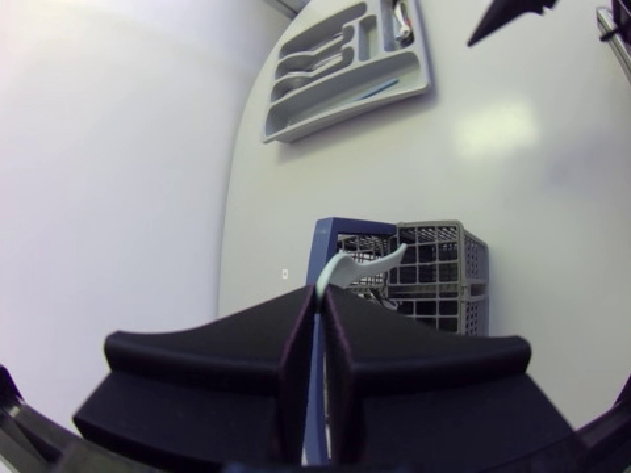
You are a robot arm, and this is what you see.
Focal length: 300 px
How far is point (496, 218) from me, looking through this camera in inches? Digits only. 12.0
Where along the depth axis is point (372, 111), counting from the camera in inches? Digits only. 18.2
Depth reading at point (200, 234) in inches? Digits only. 28.8
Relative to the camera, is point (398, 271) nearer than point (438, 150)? yes
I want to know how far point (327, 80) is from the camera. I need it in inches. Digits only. 19.1
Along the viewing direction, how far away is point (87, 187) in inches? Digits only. 20.7
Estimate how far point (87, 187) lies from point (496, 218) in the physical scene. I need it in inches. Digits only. 30.2
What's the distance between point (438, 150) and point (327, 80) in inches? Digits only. 9.8
